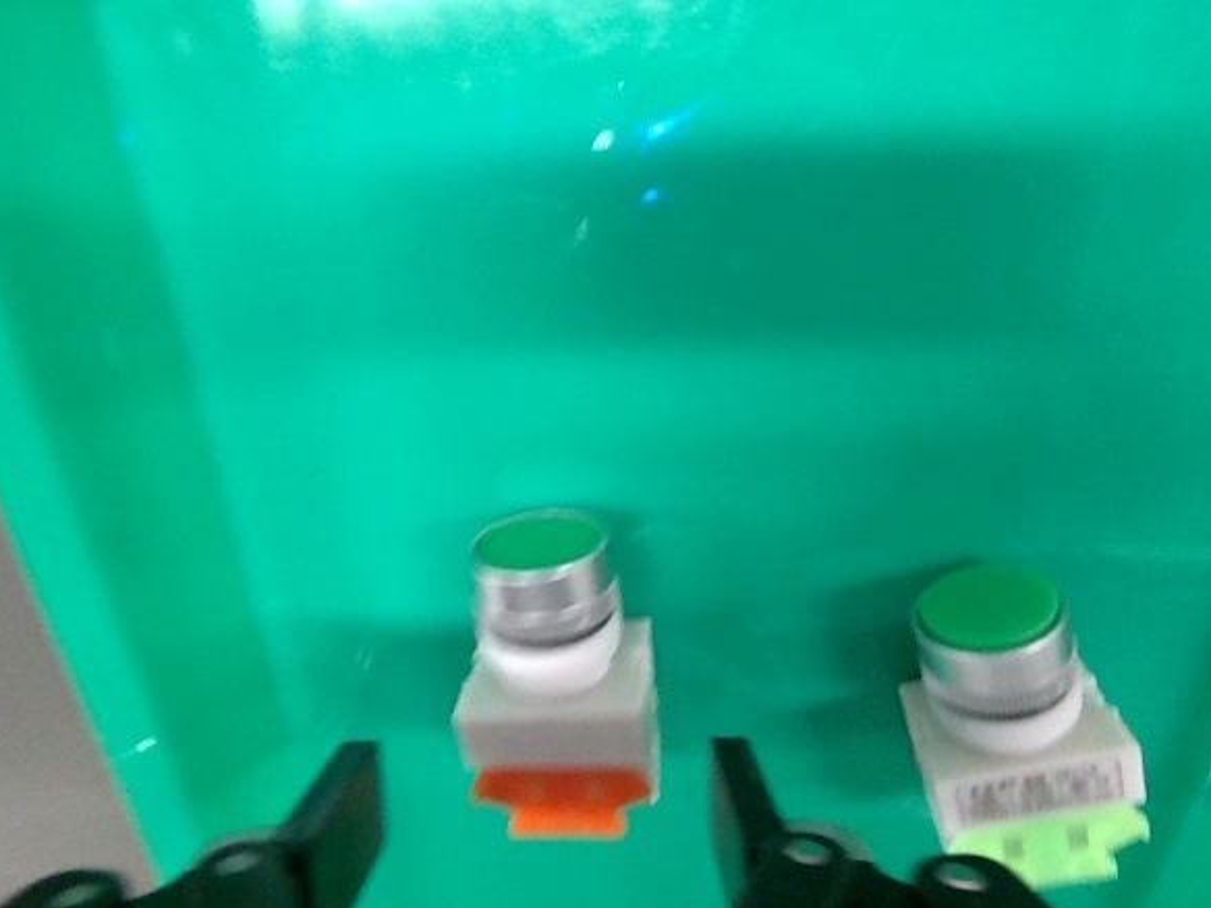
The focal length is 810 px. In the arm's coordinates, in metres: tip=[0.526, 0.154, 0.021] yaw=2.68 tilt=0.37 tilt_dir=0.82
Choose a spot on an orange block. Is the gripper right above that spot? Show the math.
Orange block: at (554, 695)
Going straight down, the gripper lands at: (547, 807)
Error right in the image ≈ 0.002 m
Error up in the image ≈ 0.027 m
Image right, in the arm's axes = (cos(yaw), sin(yaw)) = (cos(2.68), sin(2.68)) = (-0.895, 0.445)
Image up, in the arm's axes = (-sin(yaw), cos(yaw)) = (-0.445, -0.895)
Move = error right × image right + error up × image up = 0.002 × (-0.895, 0.445) + 0.027 × (-0.445, -0.895) = (-0.014, -0.023) m
Goal = tip + move = (0.526, 0.154) + (-0.014, -0.023) = (0.512, 0.131) m
Length of the move = √((-0.014)² + (-0.023)²) = 0.027 m
Lined up (within 0.02 m)? 0.027 ≥ 0.02, so no
